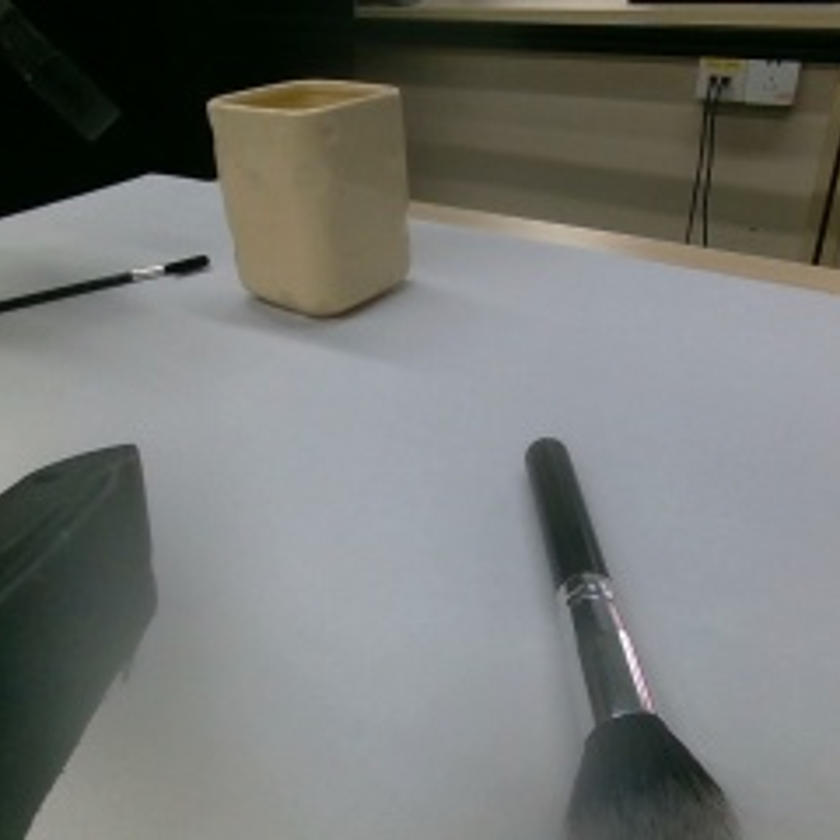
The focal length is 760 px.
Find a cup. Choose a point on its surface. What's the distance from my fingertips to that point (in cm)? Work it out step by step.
Where the fingertips would meet: at (510, 462), depth ≈ 11.2 cm
Cup: at (309, 134), depth ≈ 35.8 cm
Ahead = object depth - fingertip depth = 35.8 - 11.2 = 24.6 cm
Right of the fingertips ≈ -7.5 cm
Down from the fingertips ≈ -14.0 cm
Total distance = √(ahead² + right² + down²) = √(24.6² + (-7.5)² + (-14.0)²) = 29.3 cm
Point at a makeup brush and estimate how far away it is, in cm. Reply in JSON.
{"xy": [649, 796], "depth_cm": 15.2}
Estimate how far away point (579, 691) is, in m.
0.198
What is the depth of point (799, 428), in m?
0.309
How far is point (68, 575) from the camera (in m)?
0.070
